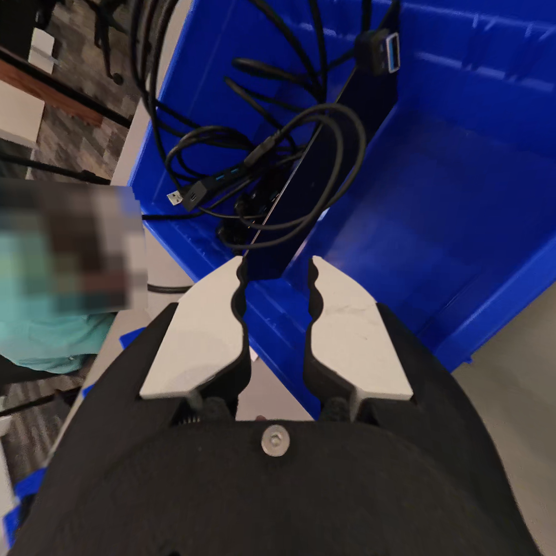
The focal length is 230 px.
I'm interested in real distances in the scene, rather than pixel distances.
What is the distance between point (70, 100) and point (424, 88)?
8.880ft

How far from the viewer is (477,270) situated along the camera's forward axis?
171 millimetres

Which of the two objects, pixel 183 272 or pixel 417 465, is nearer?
pixel 417 465

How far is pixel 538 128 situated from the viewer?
0.453ft

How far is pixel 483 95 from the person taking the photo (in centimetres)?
14.3

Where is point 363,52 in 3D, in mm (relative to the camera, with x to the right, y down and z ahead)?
(43, -114, 117)

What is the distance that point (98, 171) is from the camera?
2.029 m

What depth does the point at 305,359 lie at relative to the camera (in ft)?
0.247

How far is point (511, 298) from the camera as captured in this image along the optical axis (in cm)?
12.8

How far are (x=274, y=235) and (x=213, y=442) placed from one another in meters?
0.147

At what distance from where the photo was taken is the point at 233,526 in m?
0.038

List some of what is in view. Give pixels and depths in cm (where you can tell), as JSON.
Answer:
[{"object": "blue-lined socket", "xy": [383, 52], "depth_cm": 10.4}, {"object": "bare silver USB plug", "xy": [175, 198], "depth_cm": 23.3}, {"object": "deep blue plastic bin", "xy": [469, 186], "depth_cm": 17.2}, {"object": "dark divider panel", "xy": [316, 192]}, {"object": "grey tabletop", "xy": [511, 400], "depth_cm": 16.5}]

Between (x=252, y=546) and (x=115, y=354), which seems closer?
(x=252, y=546)

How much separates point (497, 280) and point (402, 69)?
6.13 inches

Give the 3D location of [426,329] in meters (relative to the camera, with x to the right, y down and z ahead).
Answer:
(0.117, 0.041, 0.183)

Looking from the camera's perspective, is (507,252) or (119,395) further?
(507,252)

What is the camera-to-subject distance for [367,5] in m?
0.119

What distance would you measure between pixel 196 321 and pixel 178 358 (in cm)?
1.6
